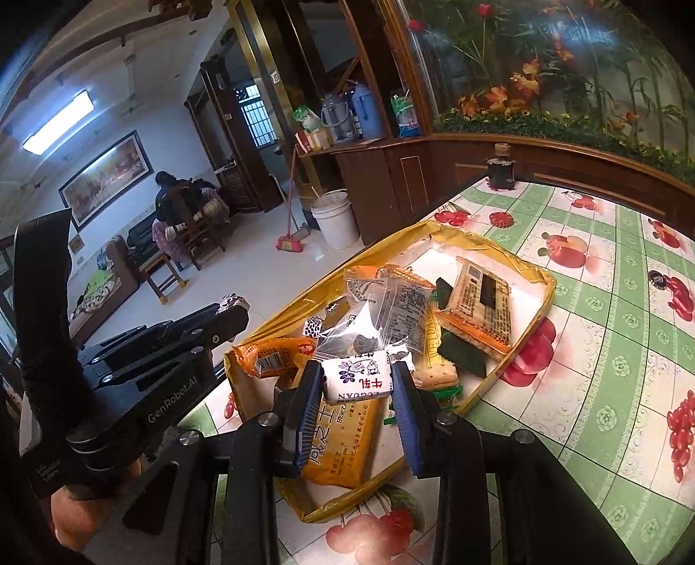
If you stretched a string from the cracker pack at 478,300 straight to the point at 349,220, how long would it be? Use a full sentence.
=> A straight line from the cracker pack at 478,300 to the point at 349,220 would be 181.2 centimeters long.
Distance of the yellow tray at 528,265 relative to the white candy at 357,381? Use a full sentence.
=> The actual distance between the white candy at 357,381 and the yellow tray at 528,265 is close to 22.3 centimeters.
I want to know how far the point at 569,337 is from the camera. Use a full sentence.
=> The camera depth at the point at 569,337 is 19.4 centimeters.
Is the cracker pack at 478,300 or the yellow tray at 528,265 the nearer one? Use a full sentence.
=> From the camera's viewpoint, the closer of the cracker pack at 478,300 and the yellow tray at 528,265 is the cracker pack.
